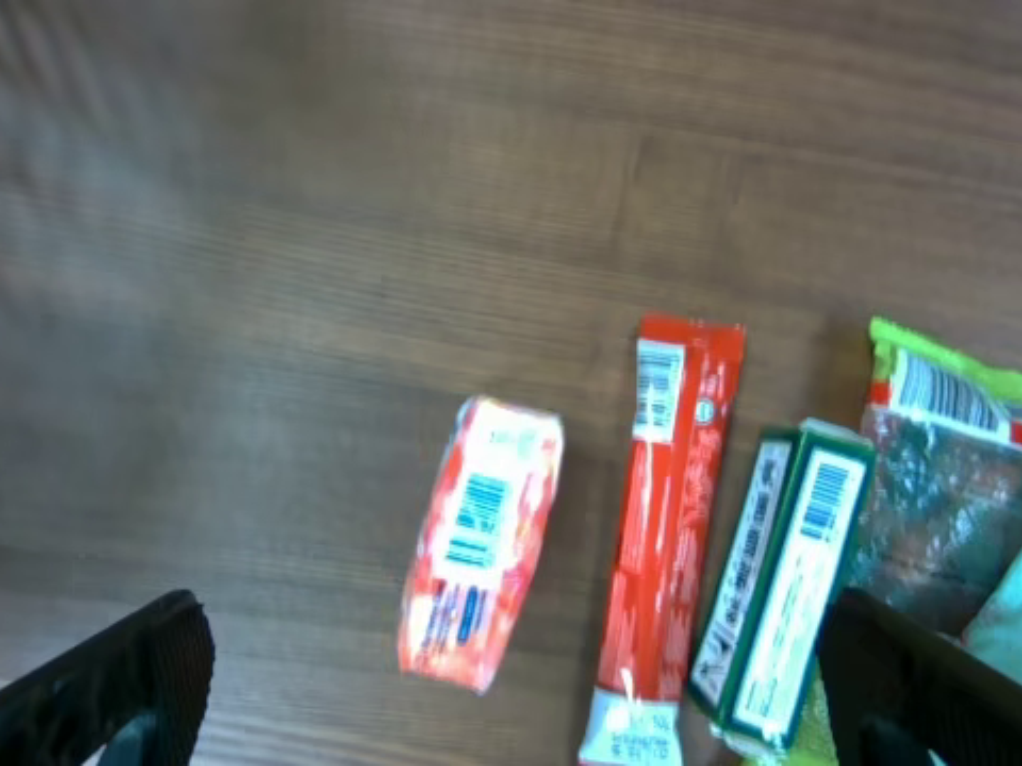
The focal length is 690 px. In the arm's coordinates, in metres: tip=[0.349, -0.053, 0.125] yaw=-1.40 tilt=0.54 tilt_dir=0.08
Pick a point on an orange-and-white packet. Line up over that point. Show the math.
Orange-and-white packet: pixel (471, 571)
Spot straight below the gripper: (496, 540)
Gap right in the picture ~ -0.006 m
Gap up in the picture ~ -0.008 m
Picture right, in the arm's axes = (cos(yaw), sin(yaw)) = (cos(-1.40), sin(-1.40)) = (0.170, -0.985)
Picture up, in the arm's axes = (-sin(yaw), cos(yaw)) = (0.985, 0.170)
Move = gap right * picture right + gap up * picture up = -0.006 * (0.170, -0.985) + (-0.008) * (0.985, 0.170) = (-0.009, 0.005) m
Target = tip + move = (0.349, -0.053) + (-0.009, 0.005) = (0.340, -0.048) m
Length of the move = sqrt((-0.009)**2 + 0.005**2) = 0.010 m
Lined up already (within 0.02 m)? 0.010 < 0.02, so yes
